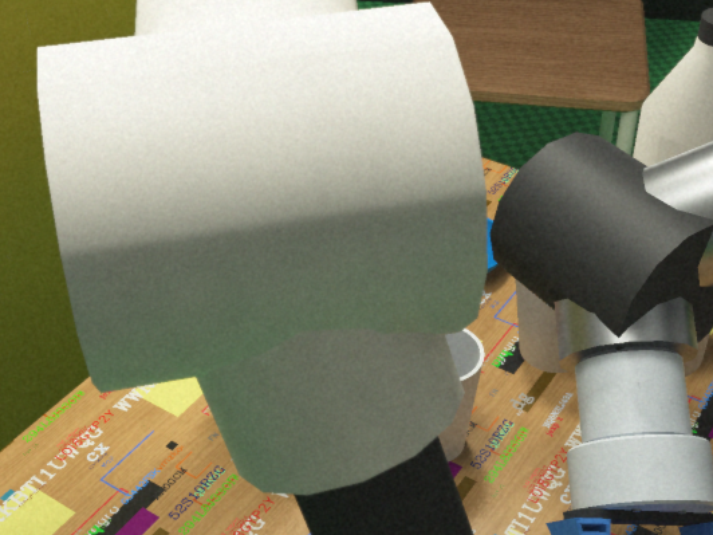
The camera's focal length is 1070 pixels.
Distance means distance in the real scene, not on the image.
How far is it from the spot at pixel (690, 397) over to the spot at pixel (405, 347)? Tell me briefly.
Approximately 68.0 cm.
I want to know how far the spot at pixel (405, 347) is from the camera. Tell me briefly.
Around 26.7 cm.
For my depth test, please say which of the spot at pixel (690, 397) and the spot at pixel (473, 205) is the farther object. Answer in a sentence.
That would be the spot at pixel (690, 397).
